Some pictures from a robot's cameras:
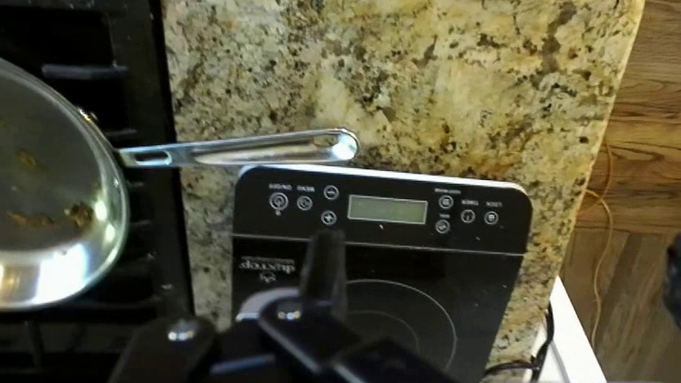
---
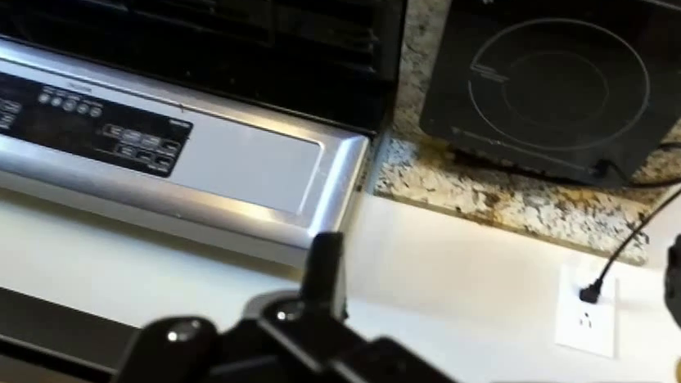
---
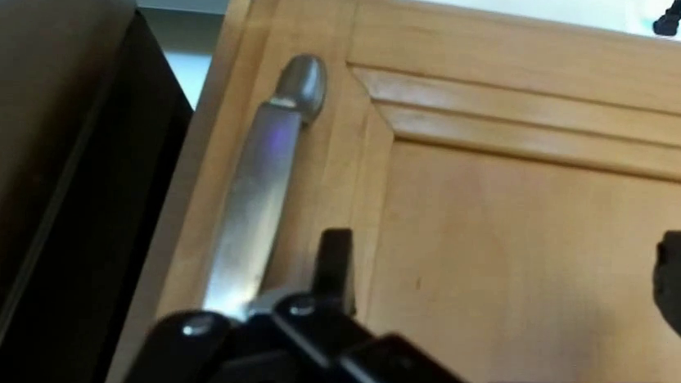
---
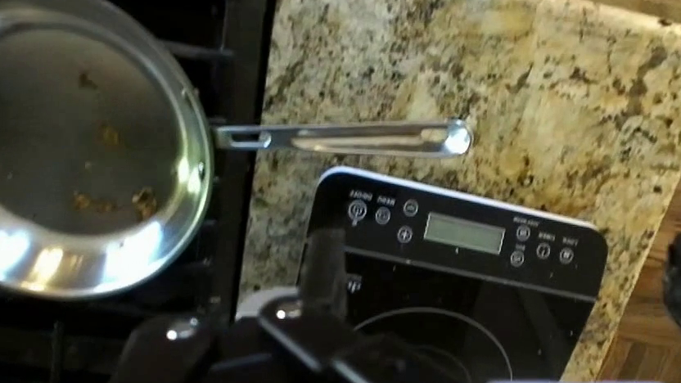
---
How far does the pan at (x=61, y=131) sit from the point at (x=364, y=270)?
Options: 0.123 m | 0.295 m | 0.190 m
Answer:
0.295 m
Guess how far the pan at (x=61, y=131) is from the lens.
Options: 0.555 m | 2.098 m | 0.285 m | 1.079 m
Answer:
0.555 m
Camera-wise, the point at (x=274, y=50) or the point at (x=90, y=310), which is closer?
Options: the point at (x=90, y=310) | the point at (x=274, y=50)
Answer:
the point at (x=274, y=50)
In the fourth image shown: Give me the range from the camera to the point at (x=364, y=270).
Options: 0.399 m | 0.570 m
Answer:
0.570 m
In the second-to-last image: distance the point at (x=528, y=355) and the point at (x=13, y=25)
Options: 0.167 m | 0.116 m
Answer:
0.167 m
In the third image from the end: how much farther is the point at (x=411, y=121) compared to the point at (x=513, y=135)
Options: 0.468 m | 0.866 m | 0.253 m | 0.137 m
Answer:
0.137 m
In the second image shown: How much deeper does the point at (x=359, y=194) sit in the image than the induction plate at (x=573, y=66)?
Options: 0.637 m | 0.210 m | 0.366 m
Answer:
0.210 m
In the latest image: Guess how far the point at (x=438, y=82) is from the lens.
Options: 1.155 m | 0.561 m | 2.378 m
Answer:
0.561 m
